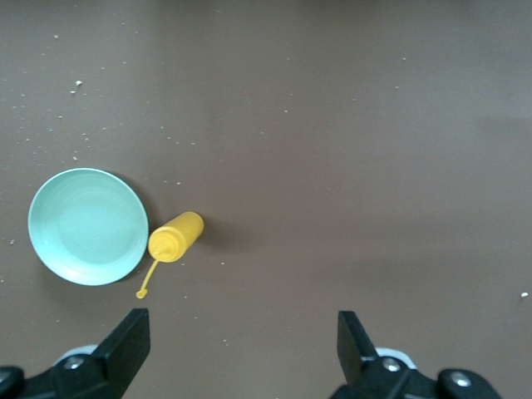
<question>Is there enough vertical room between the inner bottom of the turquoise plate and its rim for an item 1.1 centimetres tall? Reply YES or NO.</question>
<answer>YES</answer>
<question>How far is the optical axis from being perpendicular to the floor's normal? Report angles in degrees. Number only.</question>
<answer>83</answer>
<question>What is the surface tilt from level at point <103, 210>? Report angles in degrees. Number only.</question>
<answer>1</answer>
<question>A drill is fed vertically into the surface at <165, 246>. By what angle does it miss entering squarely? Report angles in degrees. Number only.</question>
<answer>8</answer>
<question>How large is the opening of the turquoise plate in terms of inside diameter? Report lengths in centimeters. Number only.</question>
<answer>18.6</answer>
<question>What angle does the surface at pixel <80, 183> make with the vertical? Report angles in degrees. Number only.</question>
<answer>69</answer>
